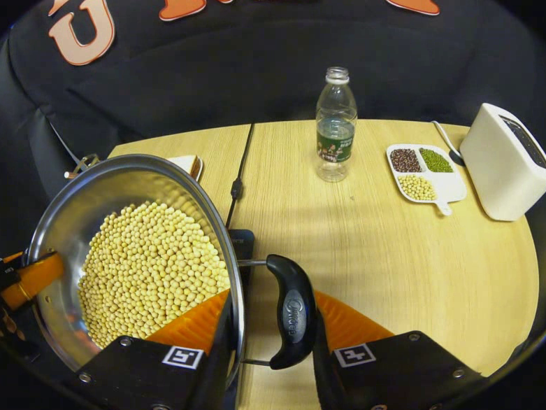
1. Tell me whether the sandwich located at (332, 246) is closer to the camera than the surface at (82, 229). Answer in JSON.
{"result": null}
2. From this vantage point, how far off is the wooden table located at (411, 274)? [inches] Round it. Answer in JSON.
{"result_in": 10}
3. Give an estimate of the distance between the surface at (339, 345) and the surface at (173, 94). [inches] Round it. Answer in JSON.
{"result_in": 24}
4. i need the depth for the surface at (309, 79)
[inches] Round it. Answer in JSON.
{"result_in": 18}
